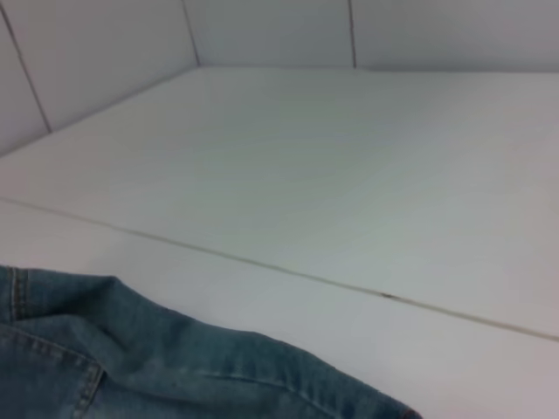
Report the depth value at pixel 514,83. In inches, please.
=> 30.9 inches
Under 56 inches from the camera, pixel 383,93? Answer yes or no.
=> yes
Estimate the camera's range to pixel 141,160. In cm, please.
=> 75.0 centimeters
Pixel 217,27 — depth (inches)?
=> 42.9 inches
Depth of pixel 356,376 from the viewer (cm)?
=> 34.2 centimeters
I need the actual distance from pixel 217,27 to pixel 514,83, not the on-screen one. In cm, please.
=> 59.6 centimeters
